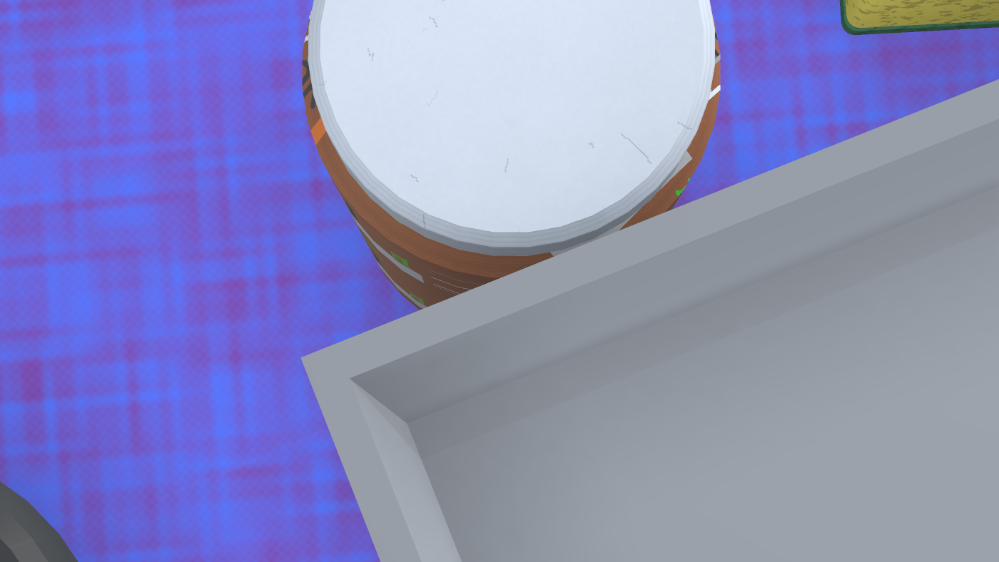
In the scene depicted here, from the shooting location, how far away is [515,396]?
17.68 inches

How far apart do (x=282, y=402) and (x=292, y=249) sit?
0.112 ft

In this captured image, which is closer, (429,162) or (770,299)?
(429,162)

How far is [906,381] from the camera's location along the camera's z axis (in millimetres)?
449

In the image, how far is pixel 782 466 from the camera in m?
0.447

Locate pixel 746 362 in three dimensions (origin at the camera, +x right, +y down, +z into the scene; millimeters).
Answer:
(54, 18, 450)

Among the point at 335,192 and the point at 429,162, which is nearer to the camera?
the point at 429,162

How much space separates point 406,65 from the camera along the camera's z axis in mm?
308

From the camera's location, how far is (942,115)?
0.939ft

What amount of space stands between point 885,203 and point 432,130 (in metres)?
0.098

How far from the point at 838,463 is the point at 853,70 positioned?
3.48 inches

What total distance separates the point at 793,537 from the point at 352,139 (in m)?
0.181

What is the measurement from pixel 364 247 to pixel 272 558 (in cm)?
7.1

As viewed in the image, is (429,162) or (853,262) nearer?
(429,162)

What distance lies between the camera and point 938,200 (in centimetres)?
41.8

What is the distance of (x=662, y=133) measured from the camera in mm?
307

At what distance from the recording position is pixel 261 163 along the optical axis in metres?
0.458

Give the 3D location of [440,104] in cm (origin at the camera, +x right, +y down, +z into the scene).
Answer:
(-0.9, -2.6, 30.7)

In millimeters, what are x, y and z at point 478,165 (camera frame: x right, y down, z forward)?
(-3, -17, 306)

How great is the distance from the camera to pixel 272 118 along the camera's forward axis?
1.505 feet

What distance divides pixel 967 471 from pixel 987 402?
16mm
